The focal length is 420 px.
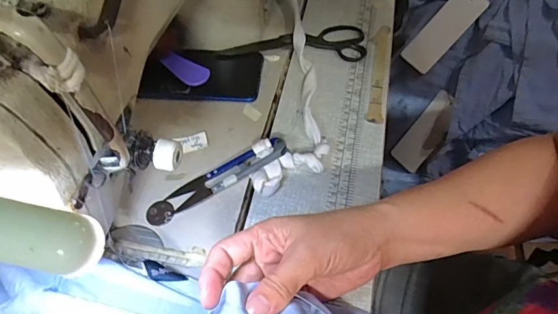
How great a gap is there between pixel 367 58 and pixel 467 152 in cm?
21.5

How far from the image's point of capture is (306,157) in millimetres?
382

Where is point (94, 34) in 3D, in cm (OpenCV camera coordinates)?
(-8.8, -5.8, 19.8)

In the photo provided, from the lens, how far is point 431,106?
0.604m

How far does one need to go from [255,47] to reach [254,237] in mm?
271

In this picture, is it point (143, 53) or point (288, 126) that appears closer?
point (143, 53)

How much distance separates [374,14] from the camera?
53.3 centimetres

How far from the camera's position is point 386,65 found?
18.87 inches

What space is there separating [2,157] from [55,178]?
2.4cm

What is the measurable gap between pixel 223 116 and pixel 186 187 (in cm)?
9.1

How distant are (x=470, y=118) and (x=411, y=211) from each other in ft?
1.020

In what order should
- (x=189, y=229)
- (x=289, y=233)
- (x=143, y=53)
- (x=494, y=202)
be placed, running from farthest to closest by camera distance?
(x=189, y=229) → (x=494, y=202) → (x=289, y=233) → (x=143, y=53)

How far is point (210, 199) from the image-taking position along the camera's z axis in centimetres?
37.6

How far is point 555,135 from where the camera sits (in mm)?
364

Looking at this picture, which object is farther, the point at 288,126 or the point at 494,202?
the point at 288,126

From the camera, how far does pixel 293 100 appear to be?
44.8 centimetres

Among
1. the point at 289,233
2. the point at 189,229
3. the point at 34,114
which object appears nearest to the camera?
the point at 34,114

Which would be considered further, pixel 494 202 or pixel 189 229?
pixel 189 229

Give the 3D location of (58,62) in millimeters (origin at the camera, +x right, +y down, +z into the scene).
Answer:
(-83, -35, 156)

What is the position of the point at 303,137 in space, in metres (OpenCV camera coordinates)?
(0.024, -0.019, 0.415)

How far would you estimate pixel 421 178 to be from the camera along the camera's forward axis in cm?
62.2

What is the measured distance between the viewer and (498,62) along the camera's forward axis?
0.544 metres

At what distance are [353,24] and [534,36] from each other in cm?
22.5
